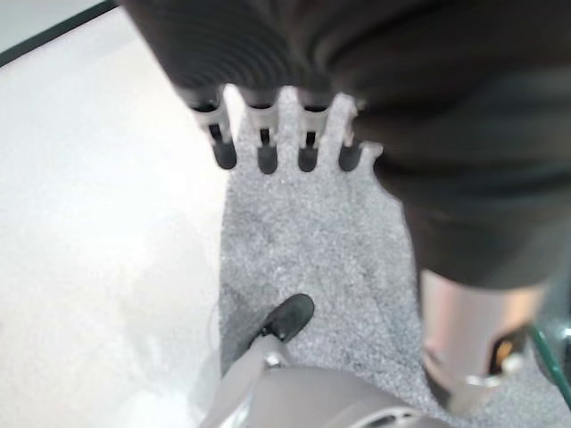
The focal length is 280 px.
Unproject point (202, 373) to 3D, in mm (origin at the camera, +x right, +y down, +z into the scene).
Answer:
(-198, 318, 628)

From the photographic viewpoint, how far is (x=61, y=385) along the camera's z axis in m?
0.629

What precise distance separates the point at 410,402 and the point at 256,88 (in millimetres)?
702

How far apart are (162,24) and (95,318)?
781 millimetres

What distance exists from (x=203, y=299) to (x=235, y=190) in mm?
284

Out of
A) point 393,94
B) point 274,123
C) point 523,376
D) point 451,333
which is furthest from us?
point 523,376

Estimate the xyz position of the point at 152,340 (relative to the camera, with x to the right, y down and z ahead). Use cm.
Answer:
(-31.8, 25.2, 64.7)

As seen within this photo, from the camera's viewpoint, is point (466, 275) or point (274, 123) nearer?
point (466, 275)

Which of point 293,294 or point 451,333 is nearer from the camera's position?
point 451,333

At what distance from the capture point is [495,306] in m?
0.061

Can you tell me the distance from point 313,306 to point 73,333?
0.559 m

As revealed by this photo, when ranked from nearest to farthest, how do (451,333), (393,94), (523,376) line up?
(393,94), (451,333), (523,376)

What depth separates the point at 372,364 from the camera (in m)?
0.615

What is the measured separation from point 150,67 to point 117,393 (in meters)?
0.880

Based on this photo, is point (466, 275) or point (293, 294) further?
point (293, 294)

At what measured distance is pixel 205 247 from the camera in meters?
0.699

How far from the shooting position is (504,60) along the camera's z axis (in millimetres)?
33

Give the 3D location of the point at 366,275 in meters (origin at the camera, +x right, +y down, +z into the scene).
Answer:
(0.179, 0.106, 0.667)

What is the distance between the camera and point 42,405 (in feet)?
2.041

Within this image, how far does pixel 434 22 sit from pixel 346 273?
0.659m

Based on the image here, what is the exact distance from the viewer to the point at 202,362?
2.079ft

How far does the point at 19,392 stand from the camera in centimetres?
62.7

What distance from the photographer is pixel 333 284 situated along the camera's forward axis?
0.663 meters
